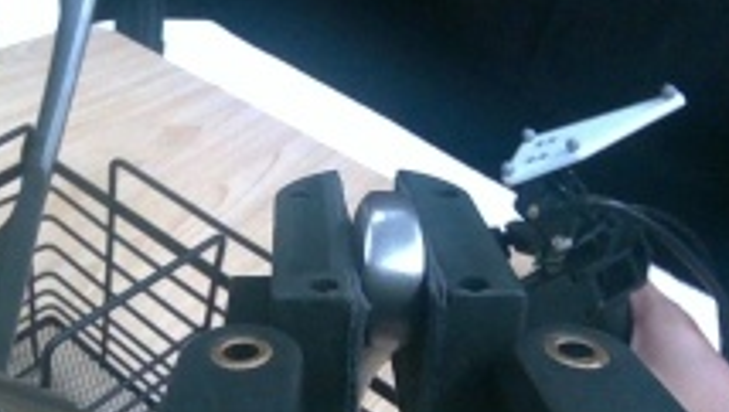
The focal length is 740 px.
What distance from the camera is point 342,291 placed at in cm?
8.0

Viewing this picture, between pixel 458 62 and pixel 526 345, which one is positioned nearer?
pixel 526 345

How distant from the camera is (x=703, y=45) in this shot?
44.95 inches

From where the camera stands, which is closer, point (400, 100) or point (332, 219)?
point (332, 219)

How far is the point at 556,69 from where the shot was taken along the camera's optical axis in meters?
1.281

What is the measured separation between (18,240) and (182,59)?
4.521ft

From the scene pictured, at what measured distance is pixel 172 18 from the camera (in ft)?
5.407

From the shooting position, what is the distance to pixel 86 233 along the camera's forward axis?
0.439 meters

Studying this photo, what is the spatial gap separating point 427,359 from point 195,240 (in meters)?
0.394

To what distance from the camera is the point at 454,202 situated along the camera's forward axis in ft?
0.337

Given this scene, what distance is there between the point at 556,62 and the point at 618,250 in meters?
0.955

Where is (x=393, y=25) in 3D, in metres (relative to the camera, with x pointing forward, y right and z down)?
(1.434, 0.052, -0.346)

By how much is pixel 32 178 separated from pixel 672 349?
31.7 cm

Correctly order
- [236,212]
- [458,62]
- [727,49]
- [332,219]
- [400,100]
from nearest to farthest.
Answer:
[332,219], [236,212], [727,49], [458,62], [400,100]

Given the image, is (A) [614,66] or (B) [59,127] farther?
(A) [614,66]

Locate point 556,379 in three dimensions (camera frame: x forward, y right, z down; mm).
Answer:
(71, 18, 16)

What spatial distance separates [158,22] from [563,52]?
851 mm

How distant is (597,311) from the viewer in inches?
14.86

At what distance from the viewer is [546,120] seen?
4.351ft

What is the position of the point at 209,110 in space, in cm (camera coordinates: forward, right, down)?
(58.0, -12.4, -7.6)

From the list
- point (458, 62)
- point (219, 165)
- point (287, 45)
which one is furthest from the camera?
point (287, 45)

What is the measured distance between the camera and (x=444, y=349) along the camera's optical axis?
8.1cm

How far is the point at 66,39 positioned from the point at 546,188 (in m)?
0.241
